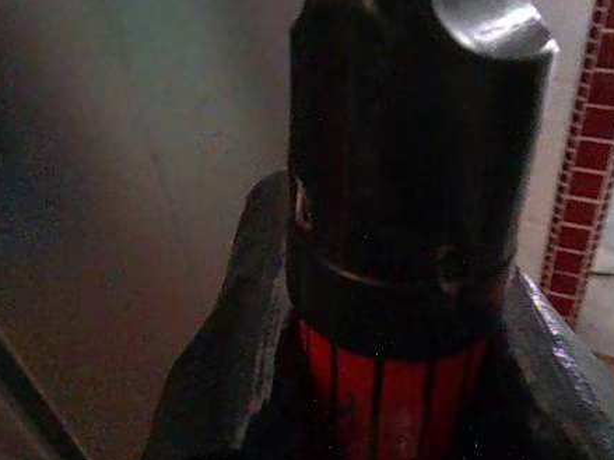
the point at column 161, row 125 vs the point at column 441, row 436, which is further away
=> the point at column 161, row 125
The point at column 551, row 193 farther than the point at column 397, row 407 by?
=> ~71.1 centimeters
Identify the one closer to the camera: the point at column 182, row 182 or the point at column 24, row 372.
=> the point at column 24, row 372
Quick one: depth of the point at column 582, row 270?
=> ~81.4 centimeters
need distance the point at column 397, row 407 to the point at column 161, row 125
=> ~40.6 centimeters
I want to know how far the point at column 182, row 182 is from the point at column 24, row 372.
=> ~17.9 centimeters
